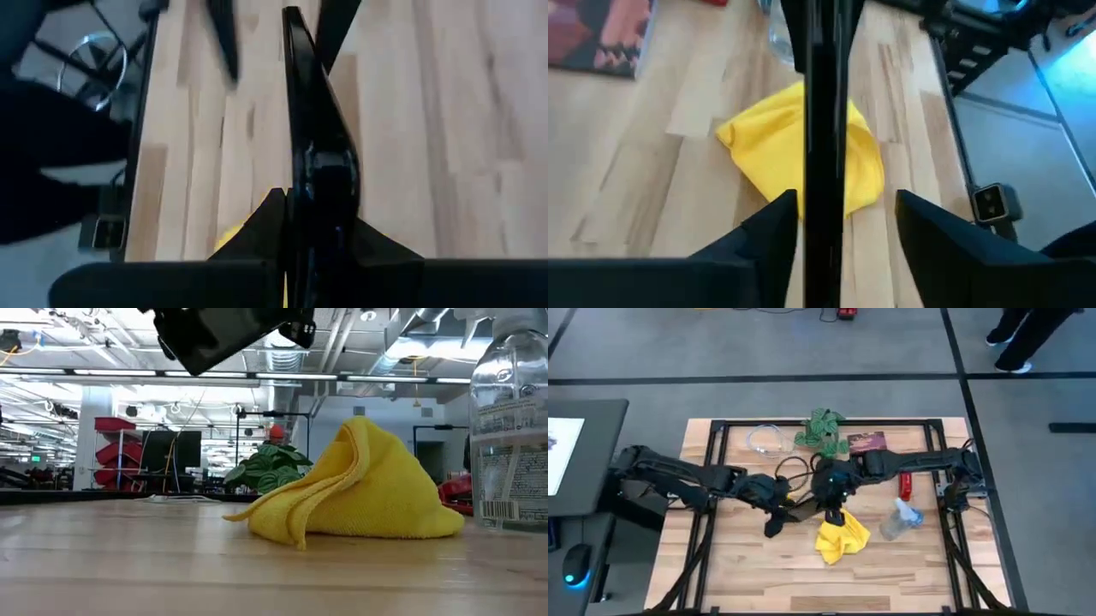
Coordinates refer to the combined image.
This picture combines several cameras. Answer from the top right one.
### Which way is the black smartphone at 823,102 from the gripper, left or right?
left

